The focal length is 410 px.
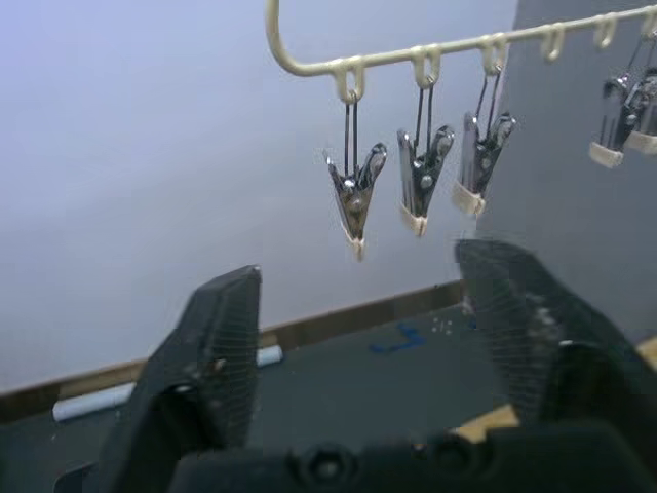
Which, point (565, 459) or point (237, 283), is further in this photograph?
point (237, 283)

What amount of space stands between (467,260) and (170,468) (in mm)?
77

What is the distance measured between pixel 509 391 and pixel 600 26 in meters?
0.22

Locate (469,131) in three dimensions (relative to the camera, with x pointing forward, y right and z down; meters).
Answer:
(0.209, 0.072, -0.059)

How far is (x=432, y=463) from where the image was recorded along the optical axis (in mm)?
52

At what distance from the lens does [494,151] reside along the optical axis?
0.21m

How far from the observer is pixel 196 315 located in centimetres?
7.8

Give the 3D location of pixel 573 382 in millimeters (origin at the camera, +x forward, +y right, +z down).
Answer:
(68, 42, 23)

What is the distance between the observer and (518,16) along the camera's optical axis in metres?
0.80

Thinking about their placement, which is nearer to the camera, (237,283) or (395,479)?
(395,479)

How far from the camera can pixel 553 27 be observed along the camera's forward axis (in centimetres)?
20.1

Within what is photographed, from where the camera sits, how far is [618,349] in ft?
0.22

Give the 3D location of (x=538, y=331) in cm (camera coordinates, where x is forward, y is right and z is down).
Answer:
(6.9, 3.6, 1.5)

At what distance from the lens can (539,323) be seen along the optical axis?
6.9 centimetres

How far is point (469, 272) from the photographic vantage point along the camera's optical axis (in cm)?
9.8

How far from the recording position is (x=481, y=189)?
0.718 ft

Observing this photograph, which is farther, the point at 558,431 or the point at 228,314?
the point at 228,314

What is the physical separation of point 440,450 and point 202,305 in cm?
5.1

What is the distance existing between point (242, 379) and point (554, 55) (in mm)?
240

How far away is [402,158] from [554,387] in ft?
0.63

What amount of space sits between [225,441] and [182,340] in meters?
0.02
